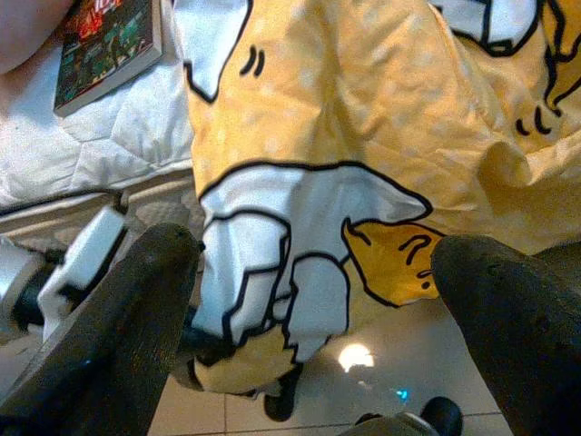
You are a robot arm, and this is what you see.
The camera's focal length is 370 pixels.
### Say how far the spot at (527, 217) is from the spot at (327, 166). In millimeters, please. Reply in plain English.
approx 212 mm

### Of the spot at (527, 217) and the spot at (436, 164), which is a longer way from the camera? Reply in plain English.
The spot at (527, 217), by depth.

### Please estimate how far the spot at (104, 156) lies from the spot at (439, 196). In millimeters, please. Reply in plain English.
Roughly 347 mm.

